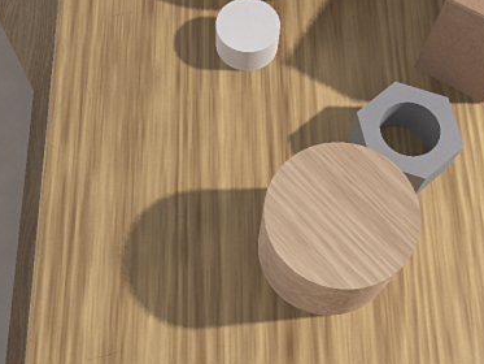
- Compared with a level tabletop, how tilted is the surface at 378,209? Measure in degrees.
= 0
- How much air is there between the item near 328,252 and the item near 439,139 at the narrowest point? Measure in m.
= 0.006
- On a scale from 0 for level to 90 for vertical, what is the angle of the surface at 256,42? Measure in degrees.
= 0
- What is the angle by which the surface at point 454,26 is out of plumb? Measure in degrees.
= 0
